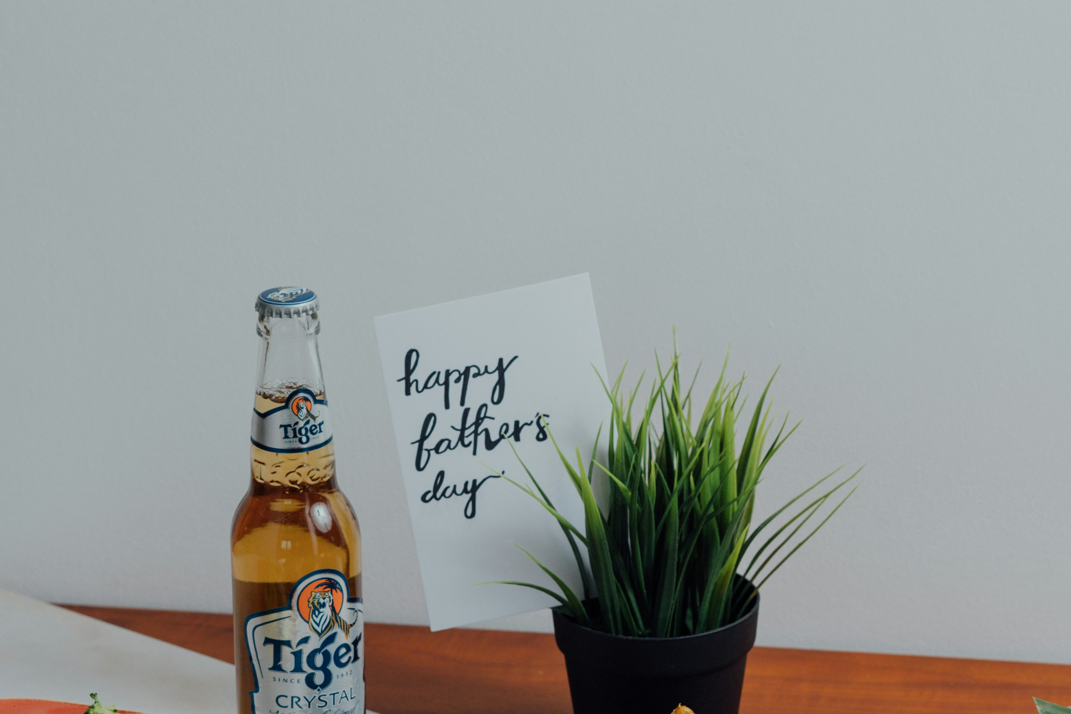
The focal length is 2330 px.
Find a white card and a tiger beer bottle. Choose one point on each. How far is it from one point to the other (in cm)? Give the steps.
White card: at (480, 428), depth ~ 115.7 cm
Tiger beer bottle: at (299, 557), depth ~ 108.0 cm
Difference in the image plane ~ 10.5 cm
Depth difference = 115.7 - 108.0 = 7.7 cm
Total distance = sqrt(difference in the image plane**2 + depth difference**2) = sqrt(10.5**2 + 7.7**2) = 13.0 cm
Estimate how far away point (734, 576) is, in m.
1.153
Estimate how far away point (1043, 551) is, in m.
1.415
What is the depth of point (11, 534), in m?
1.531
